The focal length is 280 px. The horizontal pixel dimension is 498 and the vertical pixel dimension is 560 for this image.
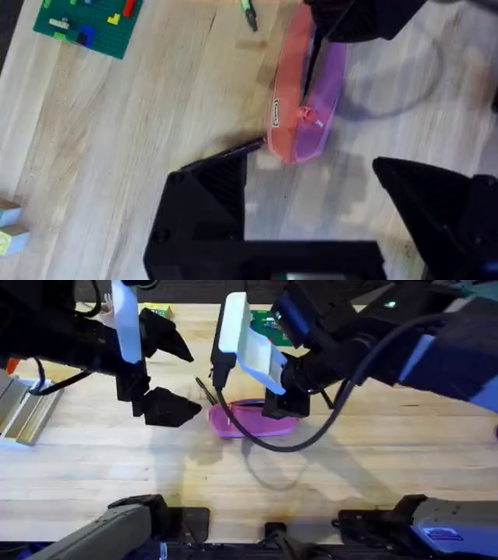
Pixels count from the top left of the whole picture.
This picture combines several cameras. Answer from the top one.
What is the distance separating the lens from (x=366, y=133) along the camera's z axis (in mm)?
398

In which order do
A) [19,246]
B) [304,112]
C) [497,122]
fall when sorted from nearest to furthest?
[304,112] → [497,122] → [19,246]

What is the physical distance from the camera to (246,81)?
42.0 centimetres

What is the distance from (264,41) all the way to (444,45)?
0.827ft

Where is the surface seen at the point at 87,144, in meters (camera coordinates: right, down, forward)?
(-0.246, 0.003, 0.438)

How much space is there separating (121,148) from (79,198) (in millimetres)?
99

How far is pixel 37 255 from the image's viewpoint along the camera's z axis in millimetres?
435

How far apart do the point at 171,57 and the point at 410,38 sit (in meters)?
0.35

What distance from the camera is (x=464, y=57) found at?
394 mm

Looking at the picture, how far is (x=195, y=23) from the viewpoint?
0.43 meters

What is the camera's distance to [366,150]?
1.302ft

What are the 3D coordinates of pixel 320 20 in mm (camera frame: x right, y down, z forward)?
(71, -119, 275)

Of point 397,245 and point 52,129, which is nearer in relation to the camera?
point 397,245

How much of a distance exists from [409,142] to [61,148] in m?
0.52

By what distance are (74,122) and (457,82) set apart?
565 millimetres

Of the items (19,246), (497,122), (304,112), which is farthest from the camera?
(19,246)

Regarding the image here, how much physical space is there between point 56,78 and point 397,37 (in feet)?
1.71

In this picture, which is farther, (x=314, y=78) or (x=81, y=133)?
(x=81, y=133)

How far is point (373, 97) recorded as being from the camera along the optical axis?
40.1 centimetres

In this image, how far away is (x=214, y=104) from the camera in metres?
0.42

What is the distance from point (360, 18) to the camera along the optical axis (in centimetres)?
26.0

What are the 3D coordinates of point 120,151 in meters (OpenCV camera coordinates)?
(-0.193, 0.012, 0.432)

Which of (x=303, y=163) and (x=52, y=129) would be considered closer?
(x=303, y=163)
